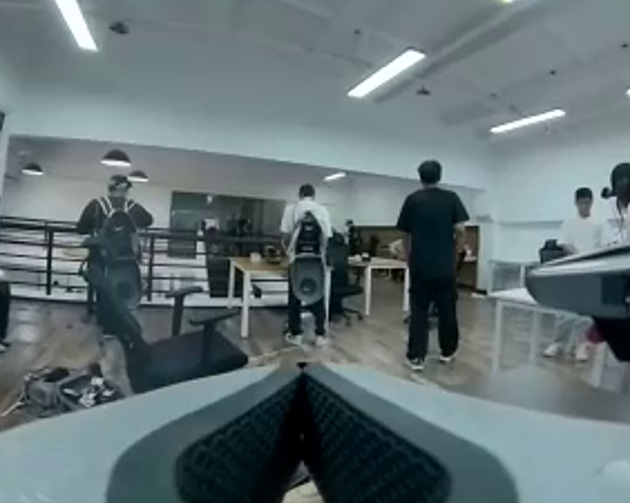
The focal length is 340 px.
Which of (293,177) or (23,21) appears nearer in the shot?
(23,21)

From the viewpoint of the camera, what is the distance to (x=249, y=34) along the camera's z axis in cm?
366.4

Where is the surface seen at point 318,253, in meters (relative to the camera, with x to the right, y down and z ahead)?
(0.033, 0.025, 3.445)

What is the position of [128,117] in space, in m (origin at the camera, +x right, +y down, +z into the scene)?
(-2.426, -1.690, 3.790)

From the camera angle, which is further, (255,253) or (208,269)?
(208,269)

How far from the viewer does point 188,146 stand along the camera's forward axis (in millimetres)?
4156

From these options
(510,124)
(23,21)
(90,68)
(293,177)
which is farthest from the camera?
(293,177)

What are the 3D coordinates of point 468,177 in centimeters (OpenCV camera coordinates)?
(298.3, -137.5, 613.9)

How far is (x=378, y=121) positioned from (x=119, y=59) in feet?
13.183

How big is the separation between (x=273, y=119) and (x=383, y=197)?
2719 mm

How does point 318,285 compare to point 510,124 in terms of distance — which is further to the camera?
point 510,124

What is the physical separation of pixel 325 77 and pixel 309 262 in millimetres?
3115

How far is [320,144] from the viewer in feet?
16.099

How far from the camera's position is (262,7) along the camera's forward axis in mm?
3258

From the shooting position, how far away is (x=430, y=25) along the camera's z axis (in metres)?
3.354

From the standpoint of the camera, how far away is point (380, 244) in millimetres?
6167

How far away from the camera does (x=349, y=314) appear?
4719mm

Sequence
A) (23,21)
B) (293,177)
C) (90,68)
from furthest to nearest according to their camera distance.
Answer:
(293,177) → (90,68) → (23,21)

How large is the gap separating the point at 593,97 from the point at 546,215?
2072mm

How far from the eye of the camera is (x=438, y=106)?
534.8cm

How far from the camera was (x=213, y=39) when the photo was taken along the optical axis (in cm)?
384.2

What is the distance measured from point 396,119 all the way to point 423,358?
4.035 meters

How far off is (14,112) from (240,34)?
10.203 feet
